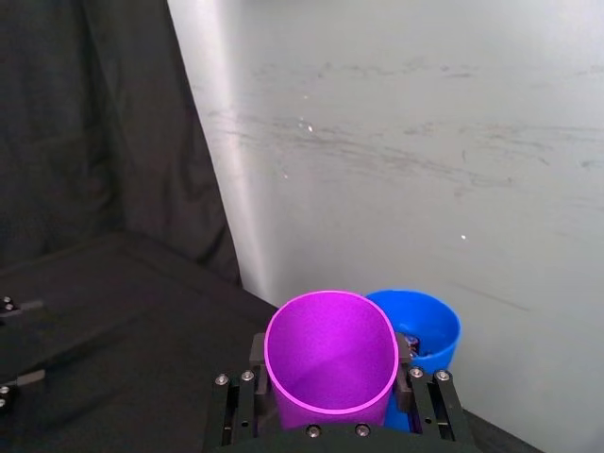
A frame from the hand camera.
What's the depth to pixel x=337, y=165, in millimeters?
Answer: About 711 mm
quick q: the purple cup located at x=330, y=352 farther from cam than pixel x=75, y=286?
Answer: No
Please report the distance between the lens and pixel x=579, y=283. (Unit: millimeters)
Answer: About 482 mm
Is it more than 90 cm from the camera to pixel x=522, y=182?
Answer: No
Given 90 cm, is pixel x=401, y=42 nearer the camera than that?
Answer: Yes
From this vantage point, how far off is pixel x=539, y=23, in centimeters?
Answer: About 41.7 cm
